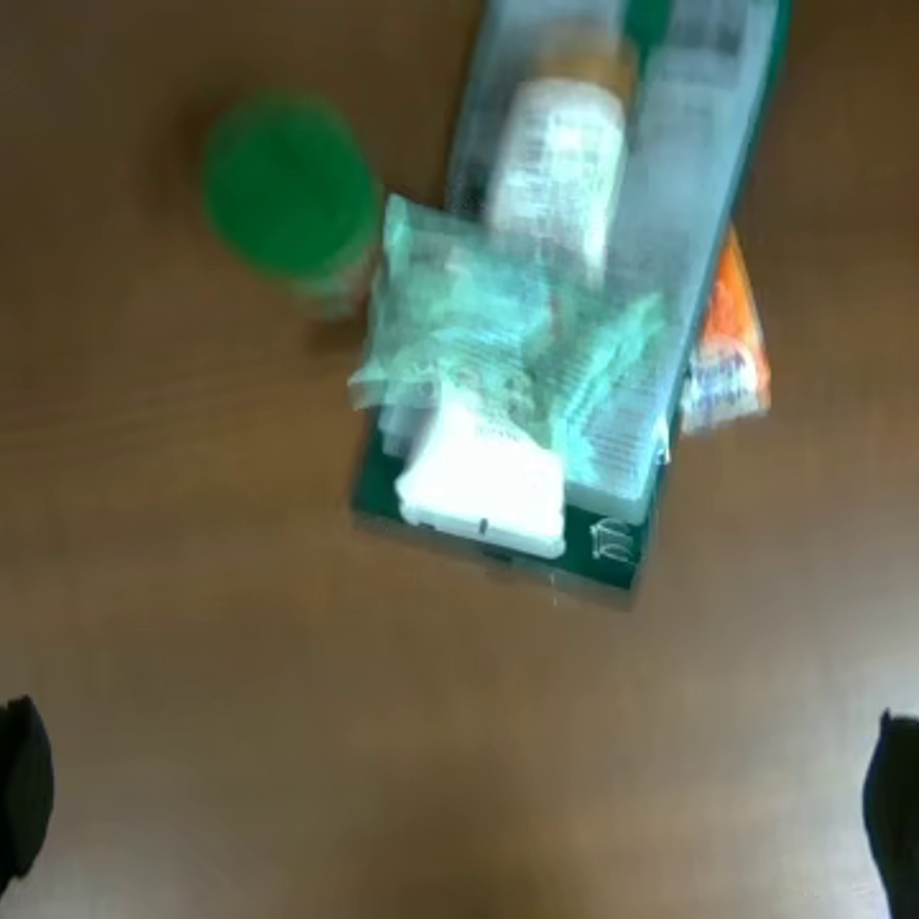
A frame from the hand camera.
In the wrist camera view, aligning the jaws with the lid @ 287,177 takes a move of six centimetres left and four centimetres up.
To be level with the lid @ 287,177, the gripper must still advance twenty-seven centimetres.
